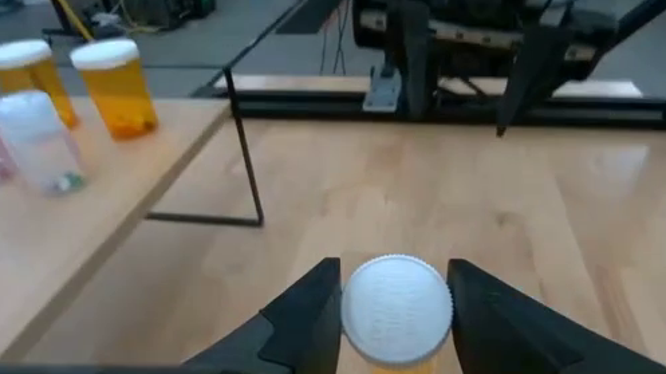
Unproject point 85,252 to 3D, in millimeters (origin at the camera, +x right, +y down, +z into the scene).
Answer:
(-137, 37, 244)

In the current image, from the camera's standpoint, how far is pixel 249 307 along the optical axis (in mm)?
388

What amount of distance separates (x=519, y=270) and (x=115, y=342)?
365 mm

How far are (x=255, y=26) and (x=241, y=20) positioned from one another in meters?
0.243

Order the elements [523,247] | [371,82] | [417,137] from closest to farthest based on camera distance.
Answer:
[523,247]
[417,137]
[371,82]

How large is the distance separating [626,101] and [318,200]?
0.484 meters

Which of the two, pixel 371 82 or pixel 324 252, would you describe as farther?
pixel 371 82

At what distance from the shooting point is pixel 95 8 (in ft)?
13.481

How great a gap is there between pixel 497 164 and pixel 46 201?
18.76 inches

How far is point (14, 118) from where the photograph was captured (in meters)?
0.269

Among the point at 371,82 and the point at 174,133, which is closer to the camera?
the point at 174,133

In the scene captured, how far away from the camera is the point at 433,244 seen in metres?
0.436

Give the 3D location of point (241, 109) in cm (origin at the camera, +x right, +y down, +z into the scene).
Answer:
(-14.5, -12.3, 70.7)

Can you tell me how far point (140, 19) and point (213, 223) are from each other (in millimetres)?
4447

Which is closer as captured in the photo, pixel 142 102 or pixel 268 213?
pixel 142 102

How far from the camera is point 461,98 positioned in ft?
2.177

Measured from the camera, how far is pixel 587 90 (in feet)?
2.291

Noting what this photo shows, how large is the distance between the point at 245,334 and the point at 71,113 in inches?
15.07

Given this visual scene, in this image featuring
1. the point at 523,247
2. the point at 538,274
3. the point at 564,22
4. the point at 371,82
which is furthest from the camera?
the point at 371,82

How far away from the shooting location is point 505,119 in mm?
282

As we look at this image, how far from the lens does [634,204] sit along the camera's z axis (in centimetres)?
46.0

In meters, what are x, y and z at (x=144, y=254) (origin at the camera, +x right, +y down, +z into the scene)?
(-0.199, 0.071, 0.463)

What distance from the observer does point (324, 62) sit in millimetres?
3301
